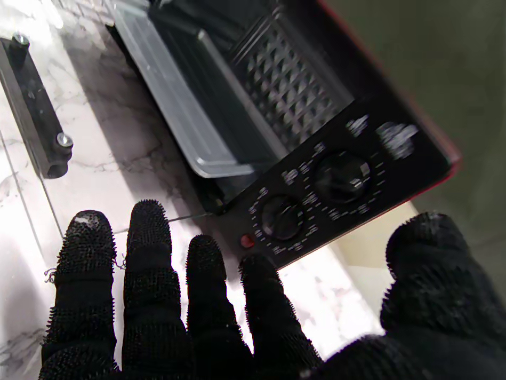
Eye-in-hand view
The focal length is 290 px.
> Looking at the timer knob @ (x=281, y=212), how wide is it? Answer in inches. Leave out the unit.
1.4
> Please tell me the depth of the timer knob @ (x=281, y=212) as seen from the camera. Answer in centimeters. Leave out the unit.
23.5
